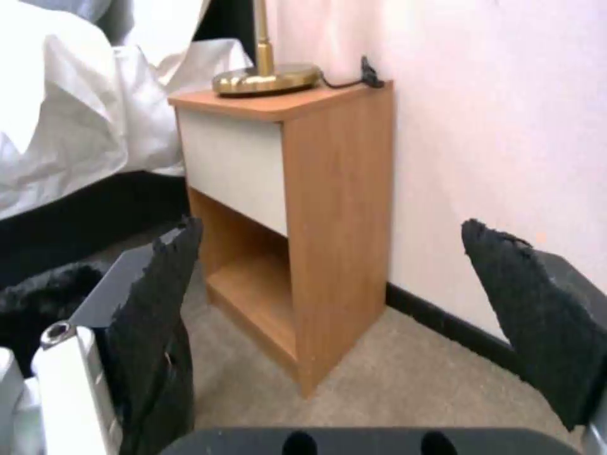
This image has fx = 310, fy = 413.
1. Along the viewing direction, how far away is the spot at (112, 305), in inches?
3.2
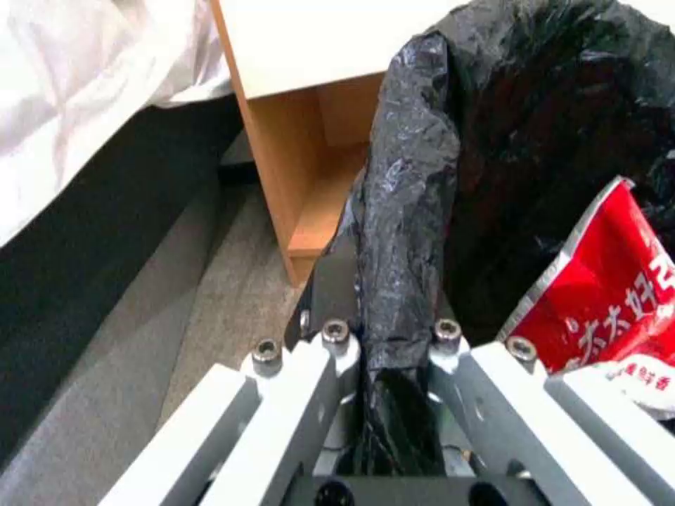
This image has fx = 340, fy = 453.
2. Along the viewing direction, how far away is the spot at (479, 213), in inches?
7.6
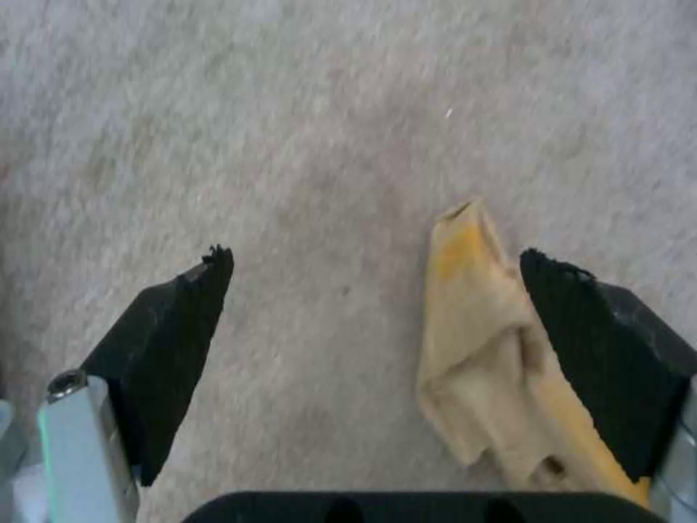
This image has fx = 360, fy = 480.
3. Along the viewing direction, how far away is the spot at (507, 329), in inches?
5.3
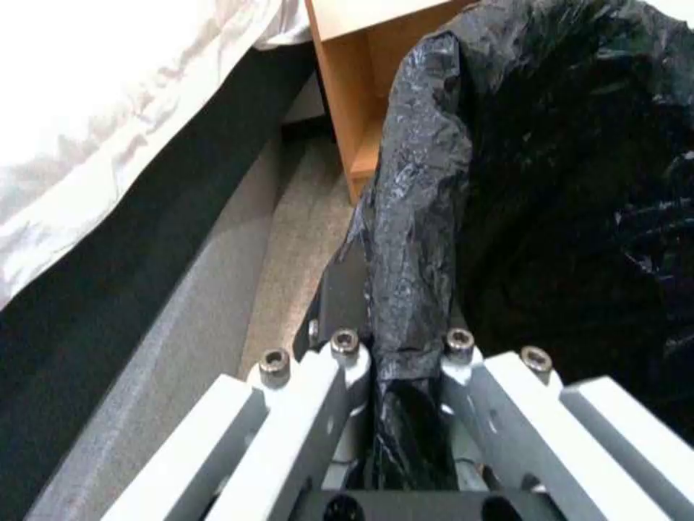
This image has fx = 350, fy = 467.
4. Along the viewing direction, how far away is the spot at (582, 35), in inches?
5.8
